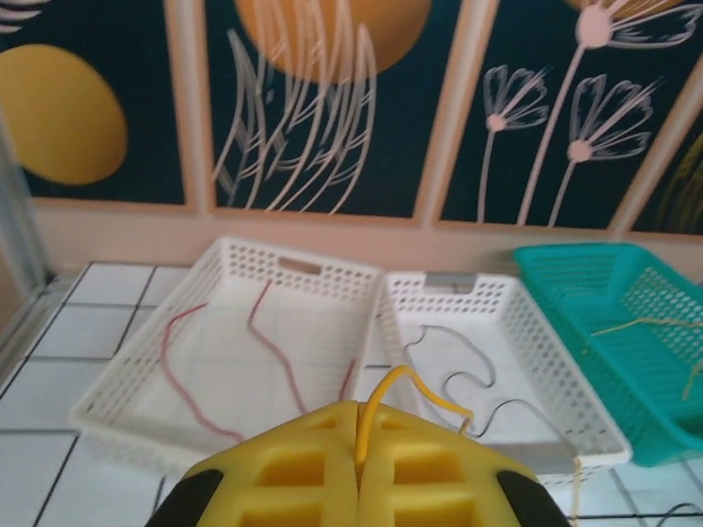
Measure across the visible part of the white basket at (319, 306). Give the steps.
True size ≈ 34.4 cm
Edges: (151, 469), (334, 259)
Size in pixels = √((334 - 151)² + (469 - 259)²) = 279 px
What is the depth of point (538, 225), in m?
0.730
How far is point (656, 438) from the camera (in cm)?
45.8
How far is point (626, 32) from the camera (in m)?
0.559
